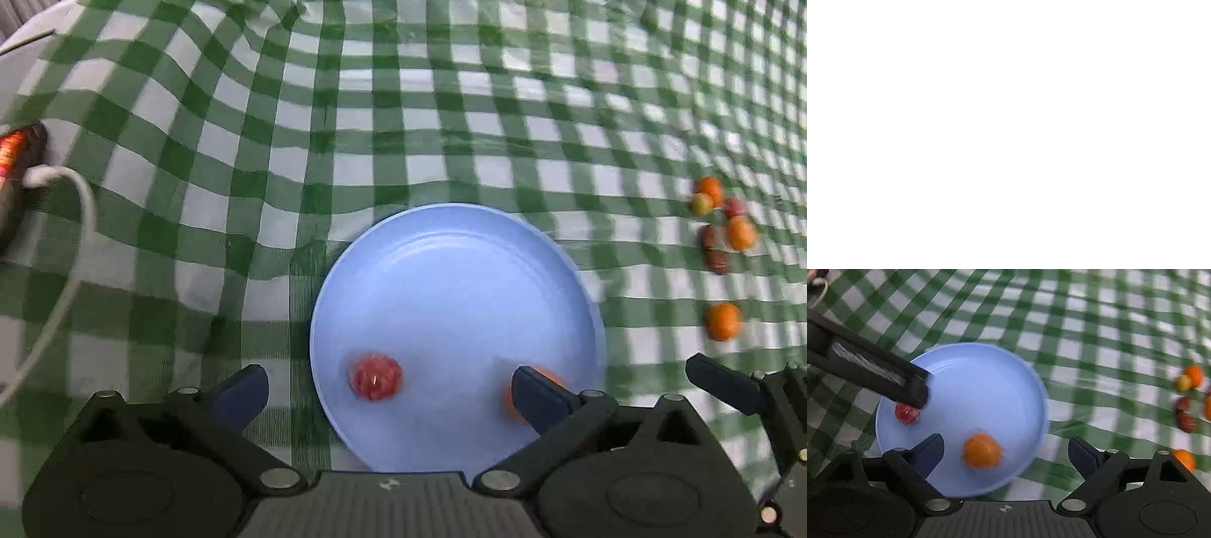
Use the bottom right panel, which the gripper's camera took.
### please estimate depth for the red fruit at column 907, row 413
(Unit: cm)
Roughly 24.5 centimetres

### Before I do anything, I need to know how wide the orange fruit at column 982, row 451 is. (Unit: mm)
Roughly 40 millimetres

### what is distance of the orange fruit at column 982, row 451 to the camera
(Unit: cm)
Roughly 21.5 centimetres

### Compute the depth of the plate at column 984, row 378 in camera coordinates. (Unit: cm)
Roughly 29.4 centimetres

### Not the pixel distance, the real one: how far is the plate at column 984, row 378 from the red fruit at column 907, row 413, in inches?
Roughly 4.2 inches

